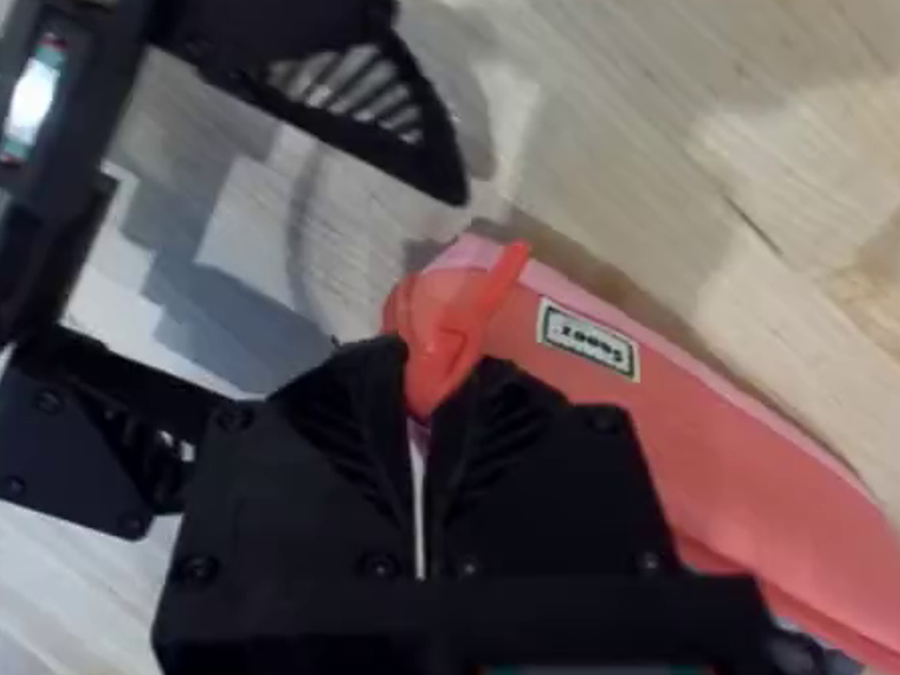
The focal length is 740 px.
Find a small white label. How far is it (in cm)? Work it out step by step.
Position in the image: (588, 339)
Endpoints: (539, 318), (639, 366)
Size in the image = √((639 - 539)² + (366 - 318)²) = 111 px
True size ≈ 3.6 cm
Distance = focal length × true size / size in the image = 740 × 3.6 / 111 = 24.0 cm
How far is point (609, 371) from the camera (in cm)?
23.1
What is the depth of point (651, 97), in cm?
27.2
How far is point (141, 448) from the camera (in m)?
0.224
